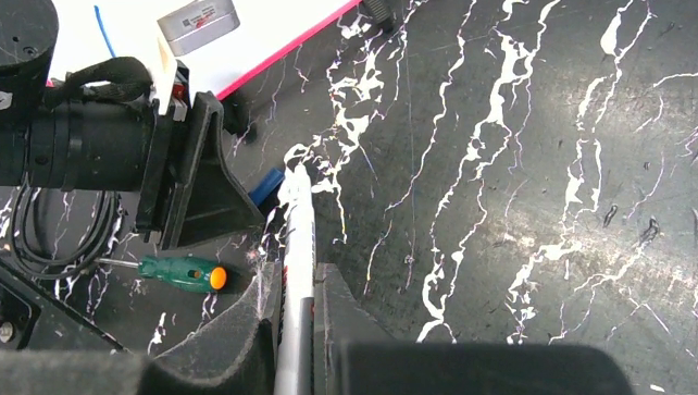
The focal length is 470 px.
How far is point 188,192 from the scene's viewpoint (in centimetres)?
27.6

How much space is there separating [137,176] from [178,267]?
11.3 centimetres

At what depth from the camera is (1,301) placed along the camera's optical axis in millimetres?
463

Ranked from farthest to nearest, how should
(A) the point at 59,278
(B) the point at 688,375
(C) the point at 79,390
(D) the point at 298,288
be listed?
1. (A) the point at 59,278
2. (B) the point at 688,375
3. (D) the point at 298,288
4. (C) the point at 79,390

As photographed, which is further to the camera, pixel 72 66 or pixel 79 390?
pixel 72 66

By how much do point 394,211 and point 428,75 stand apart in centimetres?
10.2

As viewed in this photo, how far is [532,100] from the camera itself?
1.024 feet

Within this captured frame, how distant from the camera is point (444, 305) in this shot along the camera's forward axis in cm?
30.1

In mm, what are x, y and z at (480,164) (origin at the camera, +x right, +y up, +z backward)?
(86, 21, -315)

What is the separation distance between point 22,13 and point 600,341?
31.9cm

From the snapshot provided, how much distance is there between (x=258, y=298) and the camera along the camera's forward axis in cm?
10.6

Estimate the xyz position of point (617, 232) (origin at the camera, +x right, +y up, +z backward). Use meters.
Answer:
(0.153, -0.020, -0.275)

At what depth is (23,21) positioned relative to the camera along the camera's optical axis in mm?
179

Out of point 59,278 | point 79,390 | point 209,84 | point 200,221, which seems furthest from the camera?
point 59,278

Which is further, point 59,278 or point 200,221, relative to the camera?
point 59,278

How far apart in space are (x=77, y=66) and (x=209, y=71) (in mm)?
104

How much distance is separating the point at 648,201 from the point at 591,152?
0.136ft

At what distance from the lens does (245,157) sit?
39.1 cm

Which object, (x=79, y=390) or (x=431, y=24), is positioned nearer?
(x=79, y=390)

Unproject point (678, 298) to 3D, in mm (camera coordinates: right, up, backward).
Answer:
(176, -54, -256)

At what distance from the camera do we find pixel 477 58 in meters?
0.334

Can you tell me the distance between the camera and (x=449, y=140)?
0.327m

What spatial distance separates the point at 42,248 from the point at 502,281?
0.445 meters
